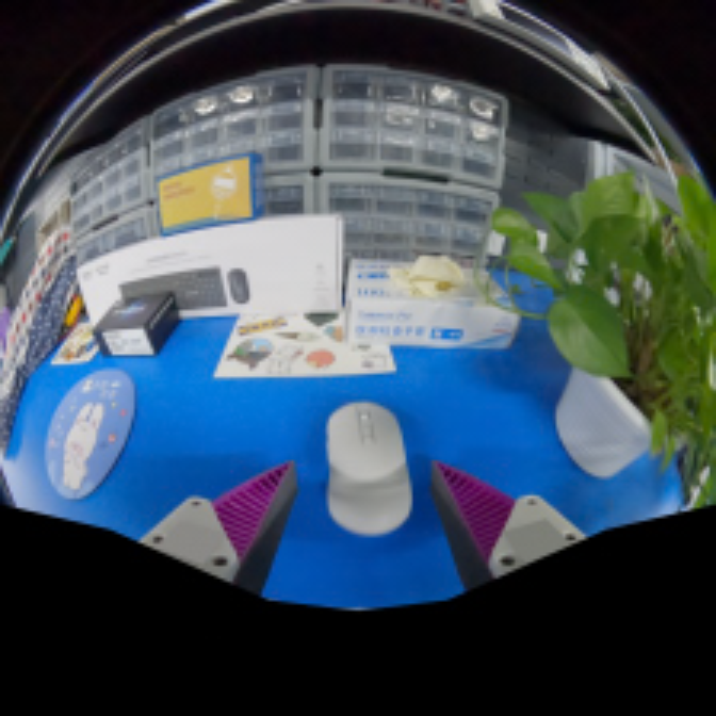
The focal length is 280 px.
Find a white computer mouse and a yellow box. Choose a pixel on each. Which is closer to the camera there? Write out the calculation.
White computer mouse: at (369, 484), depth ≈ 18.0 cm
Yellow box: at (228, 190), depth ≈ 27.1 cm
Depths: 18.0 < 27.1
Closer to the camera: white computer mouse
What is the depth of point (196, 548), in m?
0.062
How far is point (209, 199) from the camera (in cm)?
27.5
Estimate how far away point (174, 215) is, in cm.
27.7
